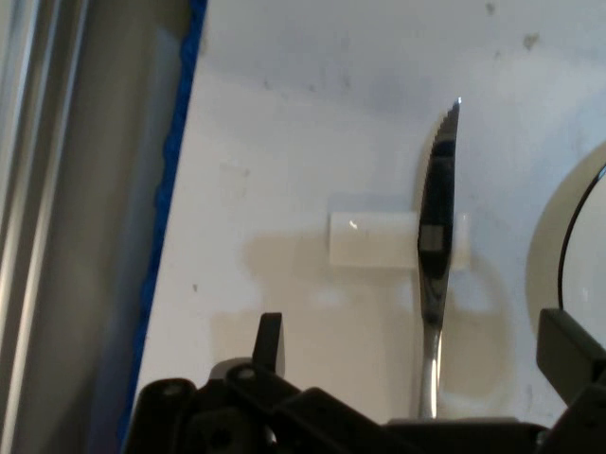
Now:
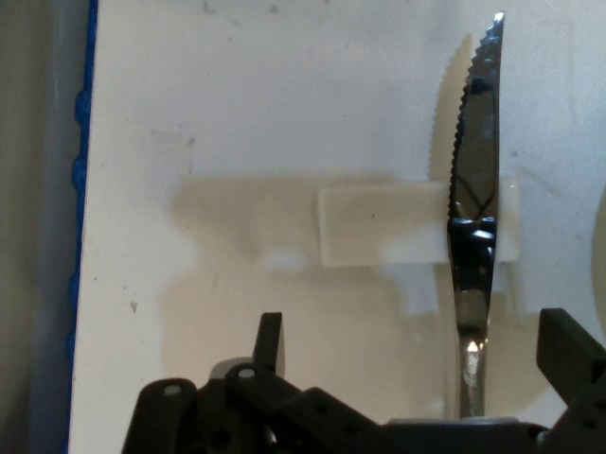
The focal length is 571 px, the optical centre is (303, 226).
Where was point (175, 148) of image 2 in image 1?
[234, 177]
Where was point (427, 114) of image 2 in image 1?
[411, 163]
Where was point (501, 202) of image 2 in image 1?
[455, 228]
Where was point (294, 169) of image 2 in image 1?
[315, 197]
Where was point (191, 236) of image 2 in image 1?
[239, 240]
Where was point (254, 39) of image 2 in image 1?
[294, 105]
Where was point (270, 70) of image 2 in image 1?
[303, 127]
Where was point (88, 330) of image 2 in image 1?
[161, 304]
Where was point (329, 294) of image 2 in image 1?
[334, 289]
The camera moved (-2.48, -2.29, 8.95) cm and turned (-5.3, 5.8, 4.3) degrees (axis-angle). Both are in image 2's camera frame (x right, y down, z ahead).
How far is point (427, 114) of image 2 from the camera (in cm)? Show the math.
In image 1: (411, 163)
Lens distortion: small
With the camera's turn undone = (411, 163) rotated by (5.3, -5.8, -4.3) degrees = (346, 104)
Parallax in x = 346 - 427 = -81 px
Pixels from centre = 346 - 303 = 43 px
Depth = (focal length · move right - pixels from centre · move ahead) / parallax = (571 · (-2.48) - 43 · 8.95) / (-81) = (-1416.08 - 384.85) / (-81) = -1800.93 / (-81) = 22.2 cm
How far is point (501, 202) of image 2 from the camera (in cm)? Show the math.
In image 1: (455, 228)
Lens distortion: small
With the camera's turn undone = (455, 228) rotated by (5.3, -5.8, -4.3) degrees = (393, 166)
Parallax in x = 393 - 501 = -108 px
Pixels from centre = 393 - 303 = 90 px
Depth = (focal length · move right - pixels from centre · move ahead) / parallax = (571 · (-2.48) - 90 · 8.95) / (-108) = (-1416.08 - 805.5) / (-108) = -2221.58 / (-108) = 20.6 cm
